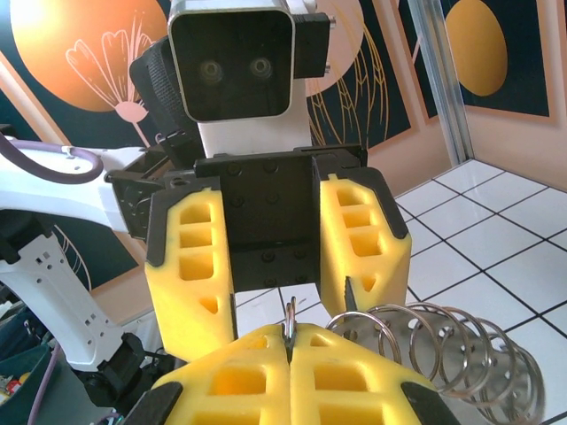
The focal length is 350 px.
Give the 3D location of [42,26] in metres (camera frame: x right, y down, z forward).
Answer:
(-0.420, -0.332, 0.606)

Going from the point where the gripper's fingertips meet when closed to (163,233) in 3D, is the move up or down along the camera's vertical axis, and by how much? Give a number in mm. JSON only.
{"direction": "up", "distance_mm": 29}

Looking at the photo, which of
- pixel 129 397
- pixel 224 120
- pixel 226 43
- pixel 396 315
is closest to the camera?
pixel 396 315

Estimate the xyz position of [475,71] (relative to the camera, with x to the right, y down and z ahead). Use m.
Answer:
(0.368, -0.278, 0.665)

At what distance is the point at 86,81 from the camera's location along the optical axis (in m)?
0.65

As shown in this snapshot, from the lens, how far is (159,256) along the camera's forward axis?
112 millimetres

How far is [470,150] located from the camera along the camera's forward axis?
80.0 cm

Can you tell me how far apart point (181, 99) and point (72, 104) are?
585mm

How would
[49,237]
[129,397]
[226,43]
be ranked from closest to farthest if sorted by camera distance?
[226,43] → [49,237] → [129,397]

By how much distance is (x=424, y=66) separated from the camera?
740 millimetres

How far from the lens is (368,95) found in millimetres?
747

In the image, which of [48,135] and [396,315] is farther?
[48,135]

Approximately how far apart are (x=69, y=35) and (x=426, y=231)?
730 mm

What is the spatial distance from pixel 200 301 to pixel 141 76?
6.77 inches

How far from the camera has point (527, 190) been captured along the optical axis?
1.981 feet

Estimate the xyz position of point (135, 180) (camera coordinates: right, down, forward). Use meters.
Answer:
(-0.107, -0.026, 0.251)

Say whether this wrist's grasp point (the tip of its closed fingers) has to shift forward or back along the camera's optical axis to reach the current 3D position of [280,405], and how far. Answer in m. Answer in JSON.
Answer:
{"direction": "back", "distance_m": 0.036}

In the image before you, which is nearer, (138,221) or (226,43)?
(226,43)

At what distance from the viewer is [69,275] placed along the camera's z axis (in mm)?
443

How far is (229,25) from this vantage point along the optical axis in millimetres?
121

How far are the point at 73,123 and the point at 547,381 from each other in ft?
2.71

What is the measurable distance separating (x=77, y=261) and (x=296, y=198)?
0.79 m

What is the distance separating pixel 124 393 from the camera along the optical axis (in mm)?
515

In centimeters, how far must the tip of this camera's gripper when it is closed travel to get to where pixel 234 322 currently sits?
1.9

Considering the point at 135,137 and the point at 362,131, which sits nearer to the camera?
the point at 135,137

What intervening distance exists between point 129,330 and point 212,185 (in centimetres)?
78.6

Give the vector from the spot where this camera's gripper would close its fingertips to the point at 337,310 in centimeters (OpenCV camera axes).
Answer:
(1.8, 0.0, 3.4)
